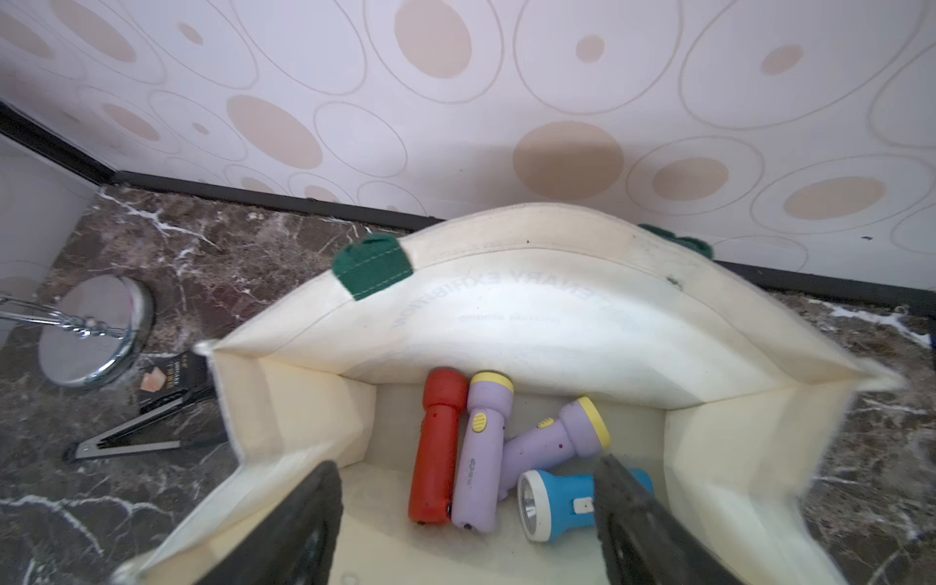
Please report the distance between the fingertips and the tote bag at <505, 314>. Answer in centimetres.
Answer:
16.9
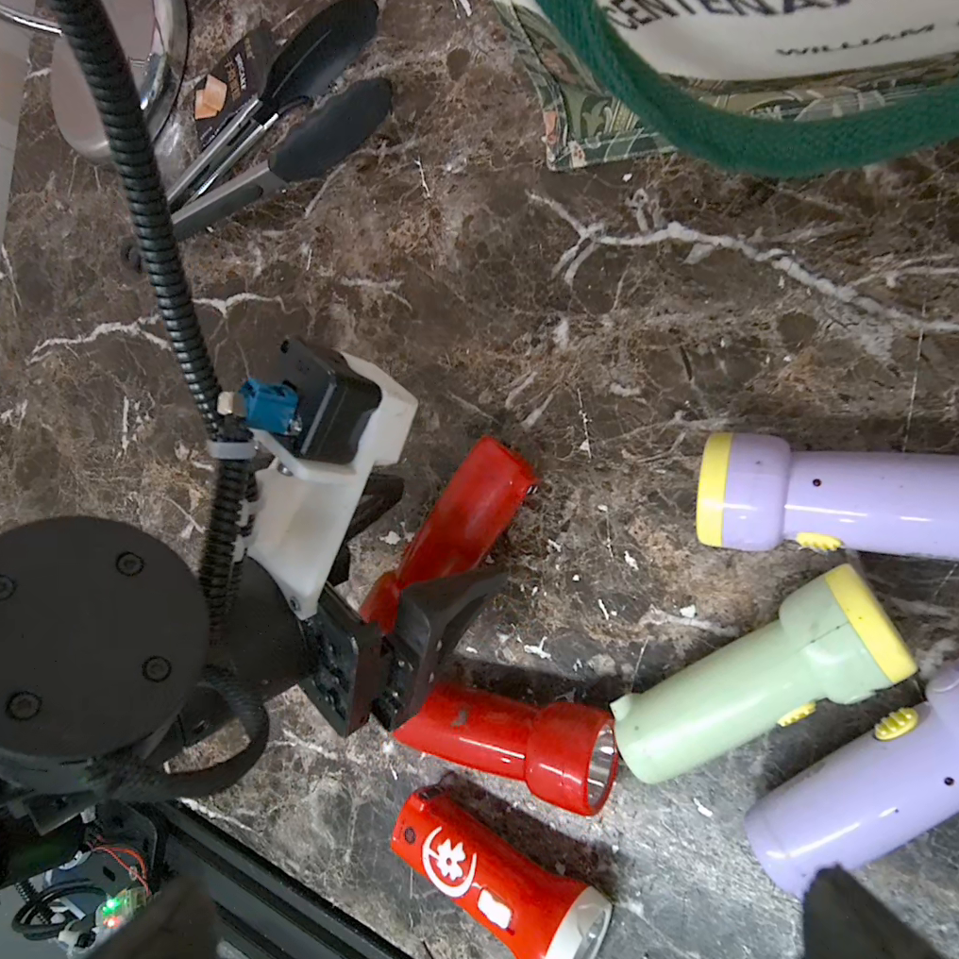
Please report the distance between the fingertips and the pale green flashlight at <752, 706>. Answer in centimetres.
Answer:
19.0
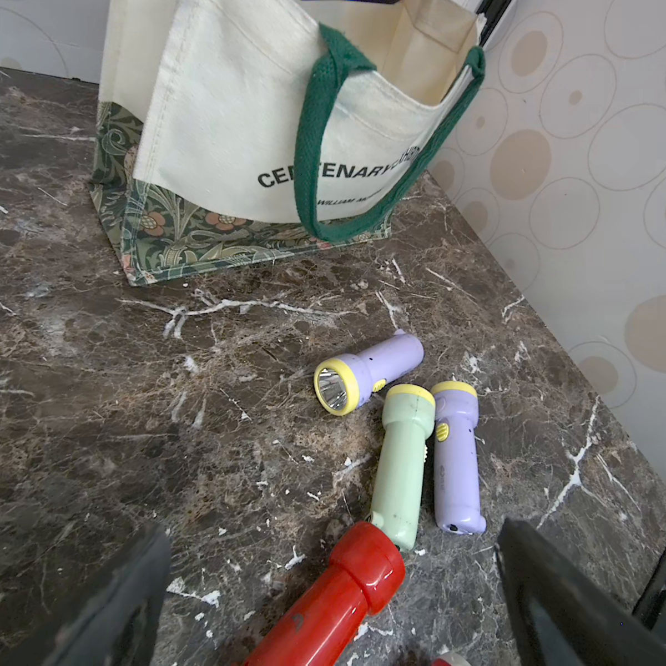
Please report the distance between the fingertips and the plain red flashlight at <341, 594>. Answer in centimetres.
Answer:
16.2
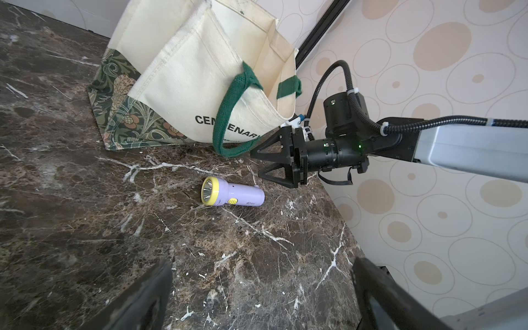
Please report the distance between the fingertips and the tote bag at <194, 79>. Answer in centimetres.
Answer:
21.2
